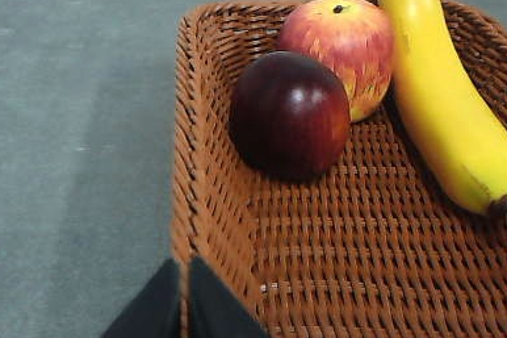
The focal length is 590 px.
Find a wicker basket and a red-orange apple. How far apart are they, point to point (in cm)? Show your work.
Wicker basket: at (424, 308), depth ≈ 25.4 cm
Red-orange apple: at (342, 32), depth ≈ 33.2 cm
Gap across the image ≈ 13.1 cm
Depth gap = 33.2 - 25.4 = 7.8 cm
Total distance = √(gap across the image² + depth gap²) = √(13.1² + 7.8²) = 15.2 cm
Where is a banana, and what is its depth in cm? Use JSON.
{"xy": [473, 158], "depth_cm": 28.2}
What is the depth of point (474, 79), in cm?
35.9
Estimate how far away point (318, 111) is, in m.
0.29
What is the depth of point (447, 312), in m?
0.25
